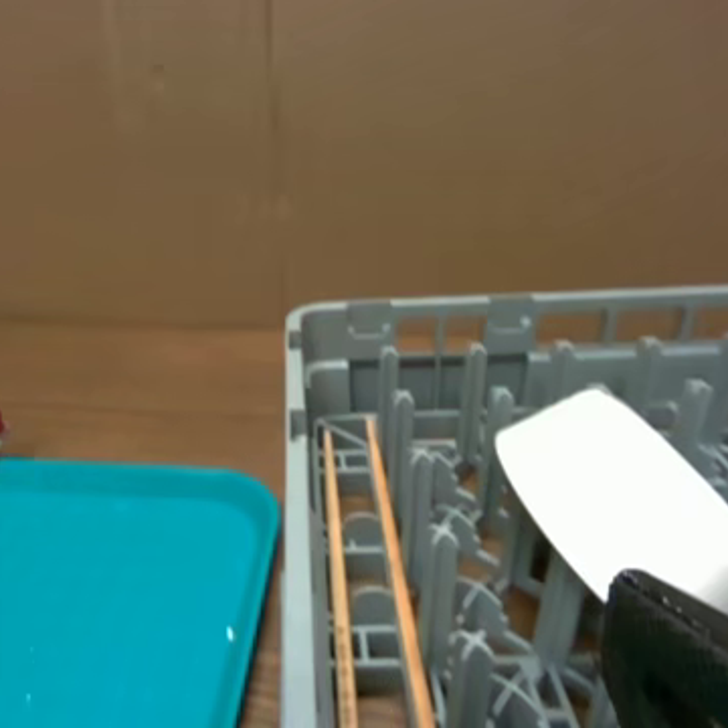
### Which way to the chopstick located at x=389, y=532 from the tool tip, left or right? Answer in JSON.
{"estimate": "right"}

### Along the gripper's forward direction, how far do the fingertips have left to the chopstick located at x=389, y=532 in mm? Answer in JSON.
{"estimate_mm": 196}

